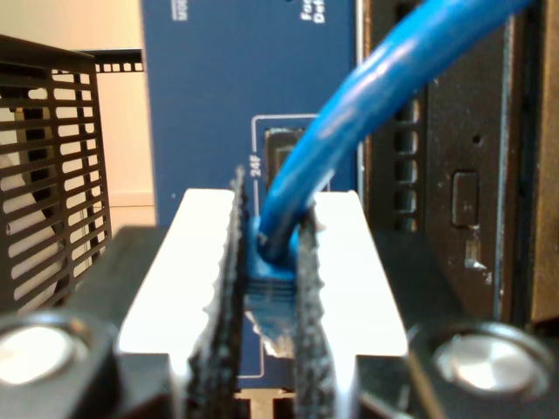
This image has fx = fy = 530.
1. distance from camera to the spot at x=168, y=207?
About 14 cm.
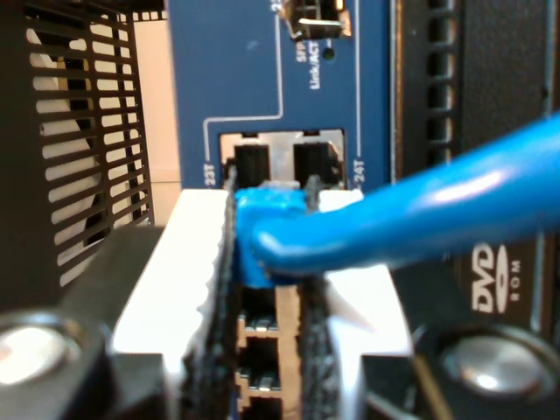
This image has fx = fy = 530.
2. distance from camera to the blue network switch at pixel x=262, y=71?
About 11 cm.
